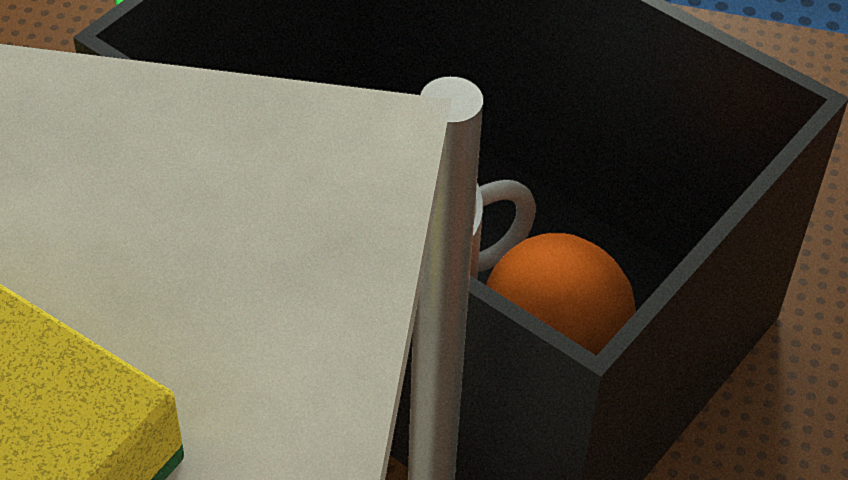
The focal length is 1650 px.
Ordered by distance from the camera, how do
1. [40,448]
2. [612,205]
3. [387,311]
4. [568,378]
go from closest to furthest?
[40,448], [387,311], [568,378], [612,205]

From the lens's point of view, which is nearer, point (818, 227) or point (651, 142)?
point (651, 142)

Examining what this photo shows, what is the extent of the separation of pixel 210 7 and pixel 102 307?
1.211ft

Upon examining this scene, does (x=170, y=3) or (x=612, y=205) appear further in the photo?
(x=612, y=205)

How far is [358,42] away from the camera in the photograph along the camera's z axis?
972mm

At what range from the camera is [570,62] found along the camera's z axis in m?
0.858

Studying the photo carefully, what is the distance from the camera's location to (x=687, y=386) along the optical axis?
0.794m

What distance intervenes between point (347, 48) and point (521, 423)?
1.078 feet

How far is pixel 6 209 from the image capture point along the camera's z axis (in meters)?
0.516

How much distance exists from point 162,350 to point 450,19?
17.85 inches

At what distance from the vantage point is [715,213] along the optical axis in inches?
33.77

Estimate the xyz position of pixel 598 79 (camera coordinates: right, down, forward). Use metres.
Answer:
(0.090, -0.083, 0.852)

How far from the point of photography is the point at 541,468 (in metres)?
0.735

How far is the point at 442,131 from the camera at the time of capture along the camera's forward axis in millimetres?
542

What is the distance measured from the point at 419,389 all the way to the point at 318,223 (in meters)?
0.173

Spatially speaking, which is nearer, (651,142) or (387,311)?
(387,311)

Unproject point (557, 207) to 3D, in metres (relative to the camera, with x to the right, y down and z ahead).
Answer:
(0.075, -0.018, 0.930)

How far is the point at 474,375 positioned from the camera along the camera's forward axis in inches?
28.43

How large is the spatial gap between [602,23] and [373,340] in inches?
14.85

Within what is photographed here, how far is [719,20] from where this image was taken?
103.4 centimetres

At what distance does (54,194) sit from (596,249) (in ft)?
1.129

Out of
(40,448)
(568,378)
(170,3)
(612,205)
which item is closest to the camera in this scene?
(40,448)

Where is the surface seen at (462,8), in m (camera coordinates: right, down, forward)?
(0.021, -0.125, 0.888)
